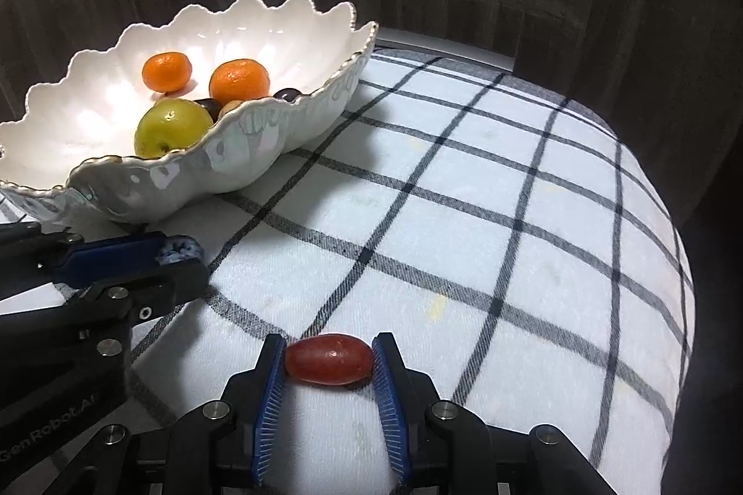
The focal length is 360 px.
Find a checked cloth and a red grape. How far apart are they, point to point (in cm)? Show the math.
Checked cloth: at (497, 198), depth ≈ 17.7 cm
Red grape: at (330, 360), depth ≈ 10.9 cm
Offset in the image plane ≈ 11.1 cm
Depth offset = 17.7 - 10.9 = 6.8 cm
Straight-line distance = sqrt(offset in the image plane^2 + depth offset^2) = sqrt(11.1^2 + 6.8^2) = 13.0 cm
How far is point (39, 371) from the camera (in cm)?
6.1
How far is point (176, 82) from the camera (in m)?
0.260
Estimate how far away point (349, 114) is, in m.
0.240
